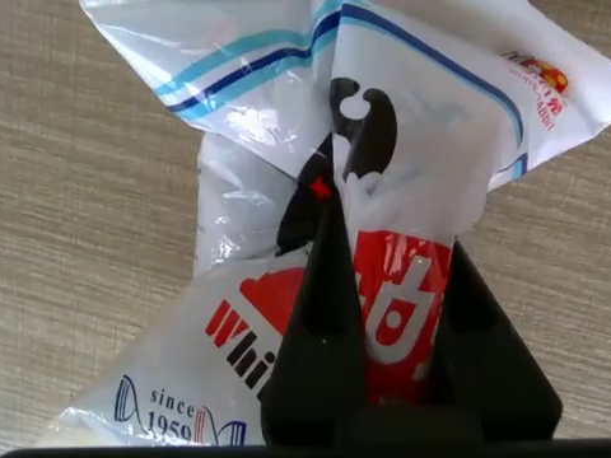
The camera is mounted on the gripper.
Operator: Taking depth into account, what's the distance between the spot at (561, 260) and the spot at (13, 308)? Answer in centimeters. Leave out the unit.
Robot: 20
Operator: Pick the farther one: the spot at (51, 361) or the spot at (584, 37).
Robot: spot at (51, 361)
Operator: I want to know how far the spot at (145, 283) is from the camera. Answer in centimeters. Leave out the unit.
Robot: 16
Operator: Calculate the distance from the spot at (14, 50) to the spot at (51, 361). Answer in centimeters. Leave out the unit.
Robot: 12
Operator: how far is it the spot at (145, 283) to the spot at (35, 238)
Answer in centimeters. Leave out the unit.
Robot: 4
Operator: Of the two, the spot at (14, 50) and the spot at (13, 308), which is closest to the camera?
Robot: spot at (14, 50)
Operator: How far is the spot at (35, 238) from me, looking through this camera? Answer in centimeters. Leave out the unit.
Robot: 16
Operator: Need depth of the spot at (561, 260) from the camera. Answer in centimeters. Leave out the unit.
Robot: 12
